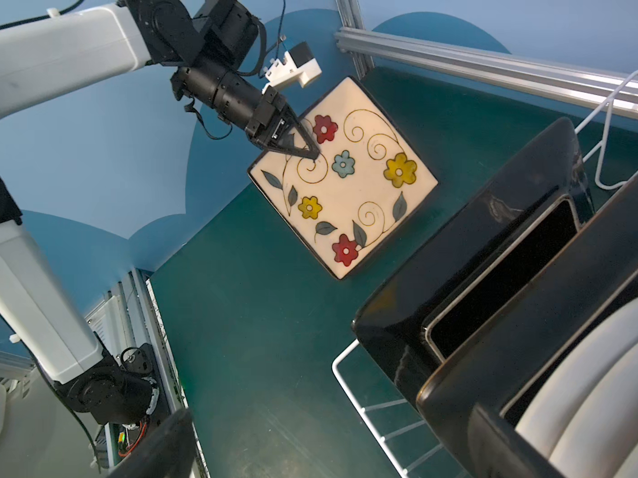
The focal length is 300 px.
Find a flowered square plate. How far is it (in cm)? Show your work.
Position in the image: (344, 198)
Opposite edges: (289, 224), (397, 132)
Apparent size = √((397 - 289)² + (224 - 132)²) = 142 px
Actual size ≈ 20.7 cm
Distance = focal length · actual size / apparent size = 300 · 20.7 / 142 = 43.7 cm
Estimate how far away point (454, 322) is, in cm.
21.3
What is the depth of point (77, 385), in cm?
39.5
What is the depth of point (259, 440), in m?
0.407
